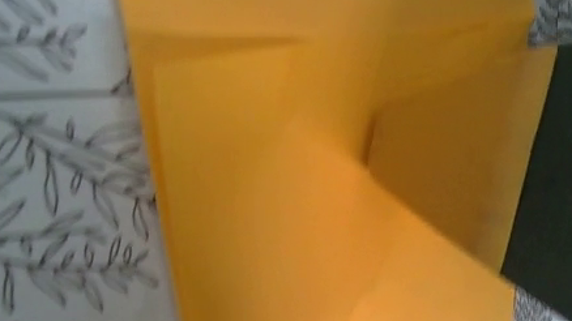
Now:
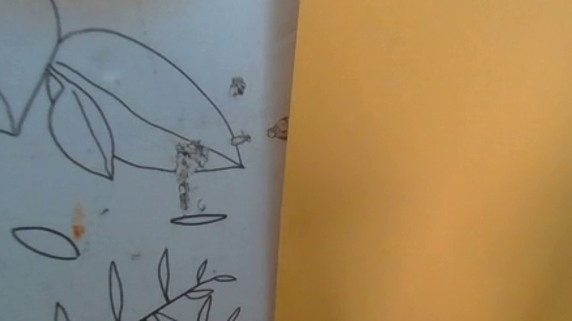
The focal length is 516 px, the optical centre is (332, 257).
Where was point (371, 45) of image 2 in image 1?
out of view
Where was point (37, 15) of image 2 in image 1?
out of view
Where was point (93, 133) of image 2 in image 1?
out of view
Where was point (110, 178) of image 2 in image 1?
out of view
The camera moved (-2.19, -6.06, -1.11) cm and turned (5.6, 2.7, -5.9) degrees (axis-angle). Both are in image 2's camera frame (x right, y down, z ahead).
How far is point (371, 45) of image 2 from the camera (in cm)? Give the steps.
Match in image 1: out of view, so can't triangulate
Depth by eye ≈ 7.9 cm
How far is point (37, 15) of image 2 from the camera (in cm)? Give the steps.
Match in image 1: out of view, so can't triangulate
Depth by eye ≈ 5.5 cm
